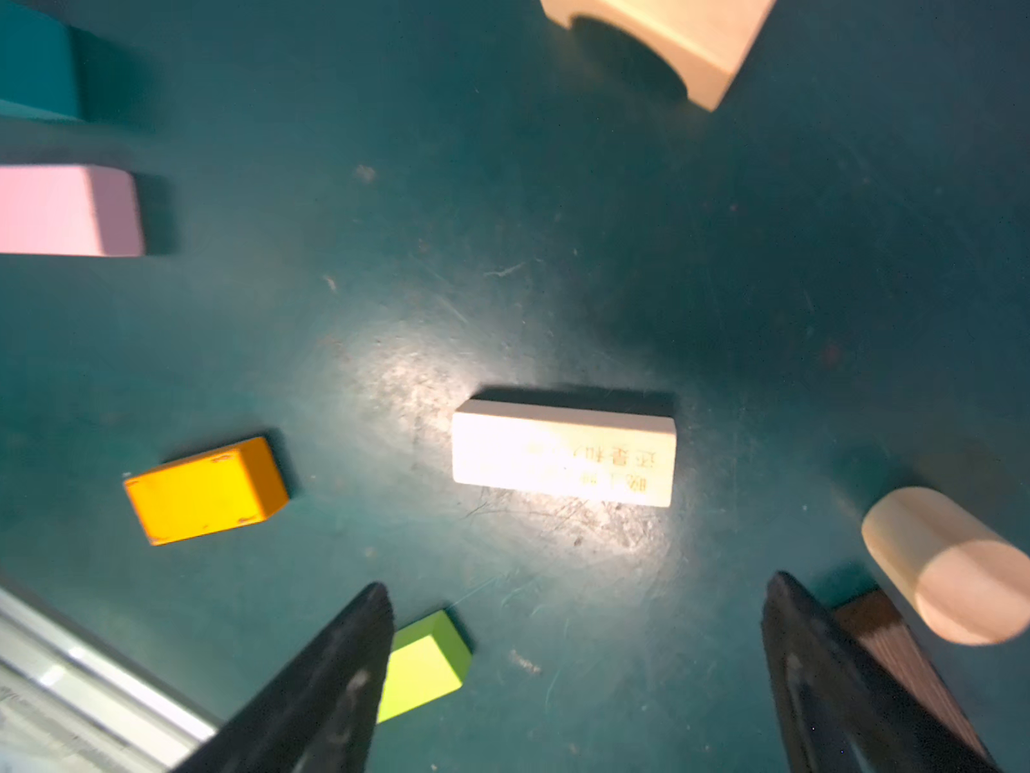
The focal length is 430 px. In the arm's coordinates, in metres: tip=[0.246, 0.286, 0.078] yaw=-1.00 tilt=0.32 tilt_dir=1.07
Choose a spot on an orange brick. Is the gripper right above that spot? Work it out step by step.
Orange brick: at (221, 489)
Spot straight below the gripper: (586, 485)
Error right in the image ~ -0.145 m
Error up in the image ~ -0.014 m
Image right, in the arm's axes = (cos(yaw), sin(yaw)) = (cos(-1.00), sin(-1.00)) = (0.540, -0.841)
Image up, in the arm's axes = (-sin(yaw), cos(yaw)) = (0.841, 0.540)
Move = error right * image right + error up * image up = -0.145 * (0.540, -0.841) + (-0.014) * (0.841, 0.540) = (-0.090, 0.114) m
Target = tip + move = (0.246, 0.286) + (-0.090, 0.114) = (0.156, 0.400) m
Length of the move = sqrt((-0.090)**2 + 0.114**2) = 0.145 m
Lined up (within 0.02 m)? 0.145 >= 0.02, so no
